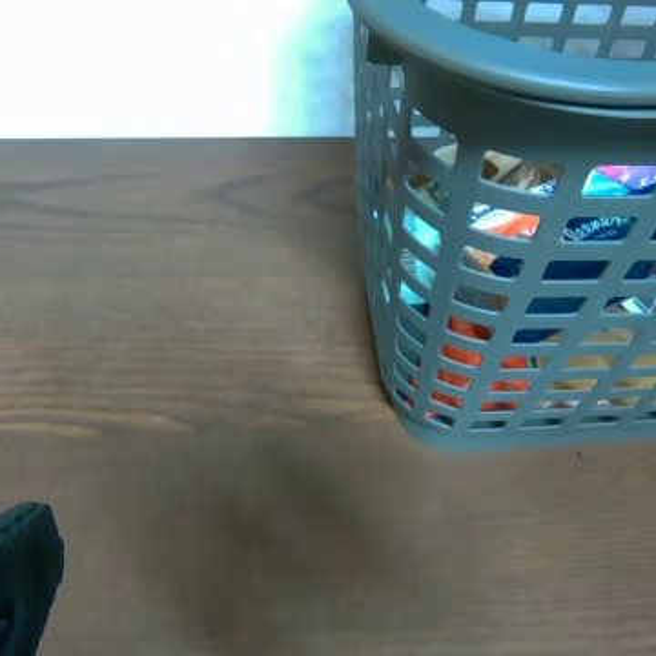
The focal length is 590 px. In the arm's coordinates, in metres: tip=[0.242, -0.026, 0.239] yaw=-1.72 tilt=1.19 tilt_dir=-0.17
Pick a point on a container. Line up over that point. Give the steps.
Container: pixel (627, 73)
Where the gripper would land: below the picture
Error right in the picture ≈ 0.074 m
Error up in the picture ≈ 0.113 m
Picture right, in the arm's axes = (cos(yaw), sin(yaw)) = (cos(-1.72), sin(-1.72)) = (-0.149, -0.989)
Picture up, in the arm's axes = (-sin(yaw), cos(yaw)) = (0.989, -0.149)
Move = error right * picture right + error up * picture up = 0.074 * (-0.149, -0.989) + 0.113 * (0.989, -0.149) = (0.101, -0.090) m
New position = tip + move = (0.242, -0.026) + (0.101, -0.090) = (0.343, -0.116) m
Distance to move = sqrt(0.101^2 + (-0.090)^2) = 0.135 m
Already lined up (within 0.02 m)? 0.135 >= 0.02, so no
